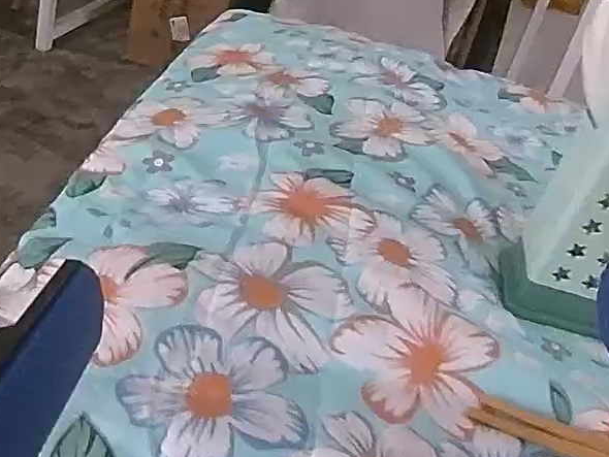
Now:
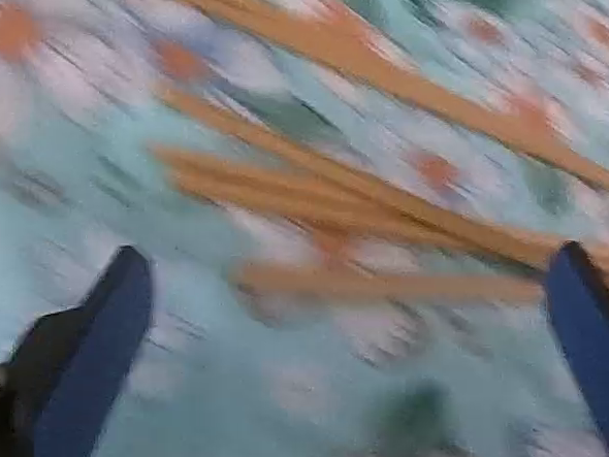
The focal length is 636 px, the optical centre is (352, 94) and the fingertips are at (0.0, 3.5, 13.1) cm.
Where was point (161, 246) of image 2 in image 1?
out of view
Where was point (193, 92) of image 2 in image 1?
out of view
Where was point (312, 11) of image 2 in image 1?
[606, 427]
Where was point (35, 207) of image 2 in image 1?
out of view
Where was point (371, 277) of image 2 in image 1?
out of view
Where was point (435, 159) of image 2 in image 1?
out of view
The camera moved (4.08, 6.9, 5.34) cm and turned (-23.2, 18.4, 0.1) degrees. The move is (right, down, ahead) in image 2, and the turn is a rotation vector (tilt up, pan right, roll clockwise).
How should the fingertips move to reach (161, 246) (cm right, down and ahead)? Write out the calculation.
Match in image 1: out of view, so can't triangulate
Depth by eye ≈ 15.4 cm
Right of the camera ≈ -4.9 cm
Down from the camera ≈ 3.9 cm
Offset = (right, down, depth) - fingertips = (-4.9, 3.9, 15.4) - (0.0, 3.5, 13.1) = (-4.9, 0.4, 2.3) cm
If I closed now, would that point be between the fingertips? no
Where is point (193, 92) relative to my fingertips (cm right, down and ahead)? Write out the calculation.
Match in image 1: out of view, so can't triangulate
Depth by eye ≈ 19.7 cm
Right of the camera = (x - centre x) * depth / focal length = (193 - 352) * 19.7 / 636 = -4.9 cm
Down from the camera = (y - centre y) * depth / focal length = (92 - 94) * 19.7 / 636 = -0.1 cm
Offset = (right, down, depth) - fingertips = (-4.9, -0.1, 19.7) - (0.0, 3.5, 13.1) = (-4.9, -3.6, 6.6) cm
If I closed now, would that point be between the fingertips? no
